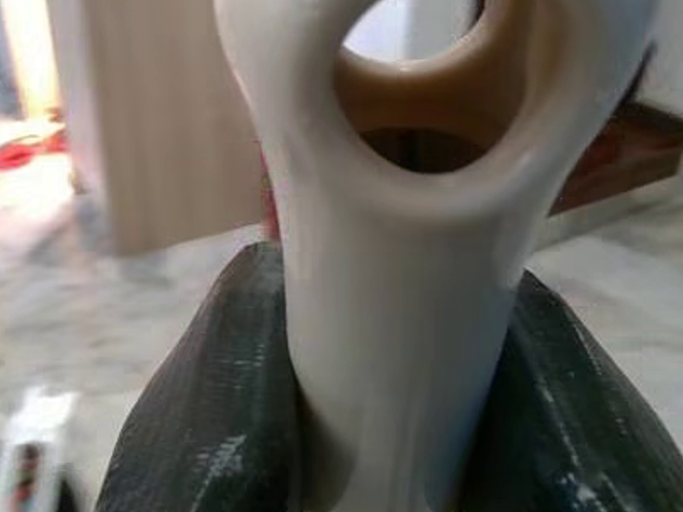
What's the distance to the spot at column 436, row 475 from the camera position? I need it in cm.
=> ~7.2 cm
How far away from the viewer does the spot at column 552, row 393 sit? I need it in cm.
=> ~6.5 cm
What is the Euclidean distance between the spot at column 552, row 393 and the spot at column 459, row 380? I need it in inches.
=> ~0.4 in
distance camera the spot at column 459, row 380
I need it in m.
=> ~0.063 m
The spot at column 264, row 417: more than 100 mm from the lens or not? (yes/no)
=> no
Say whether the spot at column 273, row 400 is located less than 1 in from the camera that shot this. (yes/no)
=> no
